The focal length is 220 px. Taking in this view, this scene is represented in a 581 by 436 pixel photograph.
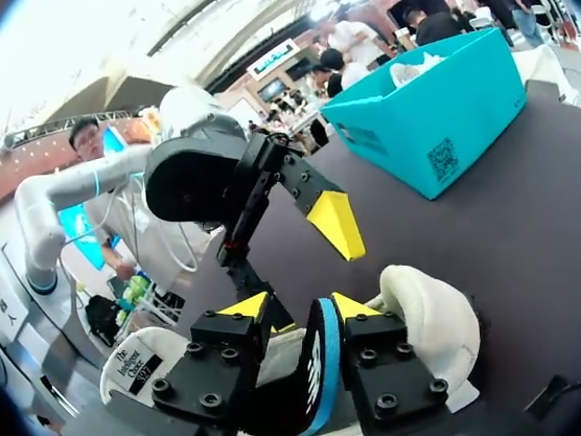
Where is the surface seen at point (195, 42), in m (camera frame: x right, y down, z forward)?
(-2.489, -4.437, 3.888)

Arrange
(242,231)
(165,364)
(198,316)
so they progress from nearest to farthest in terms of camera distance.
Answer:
1. (165,364)
2. (242,231)
3. (198,316)

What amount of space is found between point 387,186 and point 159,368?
14.33 inches

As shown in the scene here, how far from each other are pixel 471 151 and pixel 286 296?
330 mm

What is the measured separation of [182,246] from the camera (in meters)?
0.93

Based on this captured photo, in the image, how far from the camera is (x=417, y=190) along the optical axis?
0.27 meters

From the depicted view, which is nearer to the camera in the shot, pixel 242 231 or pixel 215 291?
pixel 242 231

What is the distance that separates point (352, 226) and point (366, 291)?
0.14 m

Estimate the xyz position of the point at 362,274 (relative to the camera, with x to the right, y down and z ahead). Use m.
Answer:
(0.084, 0.067, 0.243)

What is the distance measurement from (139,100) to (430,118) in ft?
20.73

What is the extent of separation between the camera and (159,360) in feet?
0.32

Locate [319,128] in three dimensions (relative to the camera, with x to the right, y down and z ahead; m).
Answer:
(0.333, -1.062, 2.436)

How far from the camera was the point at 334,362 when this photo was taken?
0.06 meters

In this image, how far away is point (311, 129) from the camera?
248.2 centimetres

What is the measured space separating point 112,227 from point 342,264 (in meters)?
1.06

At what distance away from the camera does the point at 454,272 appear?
0.16 m

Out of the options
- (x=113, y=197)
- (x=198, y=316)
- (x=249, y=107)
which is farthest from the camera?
(x=249, y=107)

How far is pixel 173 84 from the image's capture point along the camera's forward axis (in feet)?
14.85

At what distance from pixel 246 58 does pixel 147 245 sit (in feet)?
21.20

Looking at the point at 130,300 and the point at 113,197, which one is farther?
the point at 130,300

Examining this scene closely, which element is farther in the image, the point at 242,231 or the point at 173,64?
the point at 173,64

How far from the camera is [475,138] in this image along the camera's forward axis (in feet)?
0.64

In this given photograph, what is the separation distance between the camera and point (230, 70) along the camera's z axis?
5.39 m
